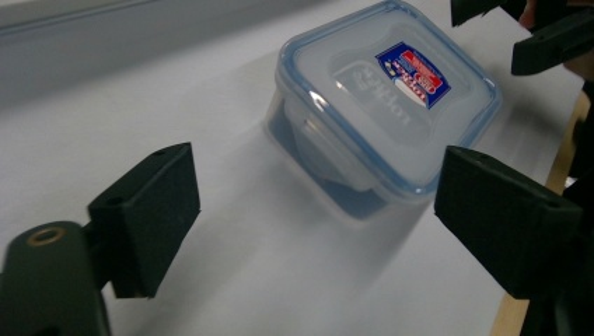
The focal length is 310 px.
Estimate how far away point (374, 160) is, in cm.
12.1
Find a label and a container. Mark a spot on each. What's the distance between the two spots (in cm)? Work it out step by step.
Label: at (415, 76), depth: about 15.2 cm
Container: at (387, 97), depth: about 13.7 cm
Difference in the image plane: about 2.3 cm
Depth difference = 15.2 - 13.7 = 1.5 cm
Straight-line distance = sqrt(difference in the image plane^2 + depth difference^2) = sqrt(2.3^2 + 1.5^2) = 2.7 cm
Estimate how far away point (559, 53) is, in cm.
17.3
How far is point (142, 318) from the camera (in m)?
0.110
